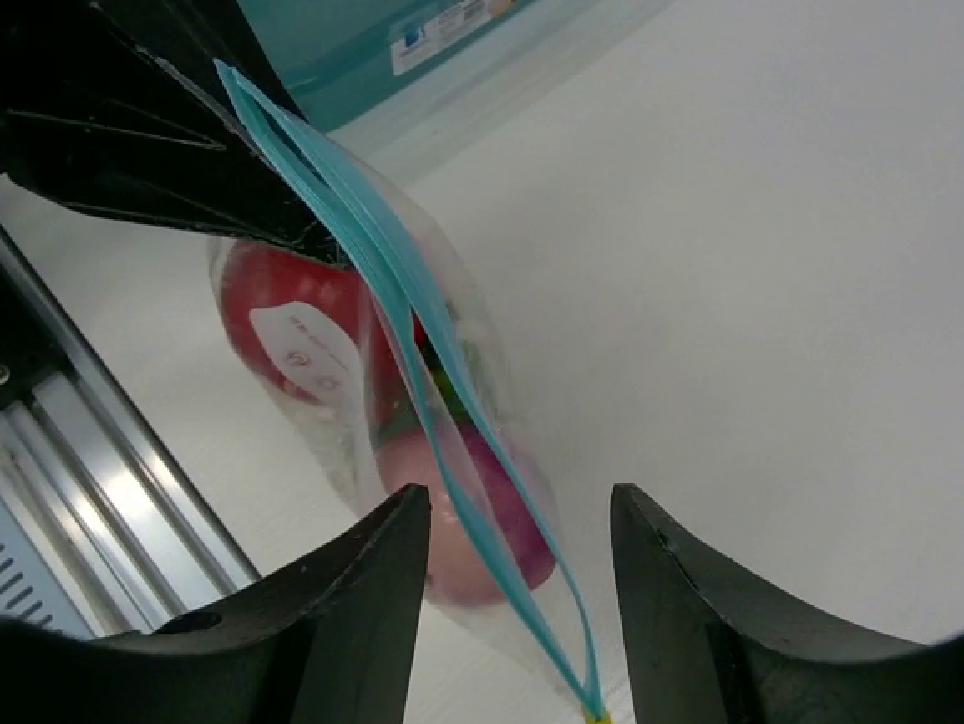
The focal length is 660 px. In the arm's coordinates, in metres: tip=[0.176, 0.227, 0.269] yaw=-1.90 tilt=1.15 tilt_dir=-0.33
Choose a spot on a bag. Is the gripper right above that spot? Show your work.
Bag: at (376, 355)
Going straight down, the gripper lands at: (515, 558)
Error right in the image ≈ -0.040 m
Error up in the image ≈ 0.044 m
Image right, in the arm's axes = (cos(yaw), sin(yaw)) = (cos(-1.90), sin(-1.90)) = (-0.323, -0.946)
Image up, in the arm's axes = (-sin(yaw), cos(yaw)) = (0.946, -0.323)
Move = error right × image right + error up × image up = -0.040 × (-0.323, -0.946) + 0.044 × (0.946, -0.323) = (0.055, 0.024) m
Goal = tip + move = (0.176, 0.227) + (0.055, 0.024) = (0.231, 0.251) m
Length of the move = √(0.055² + 0.024²) = 0.060 m
Lined up (within 0.02 m)? 0.060 ≥ 0.02, so no
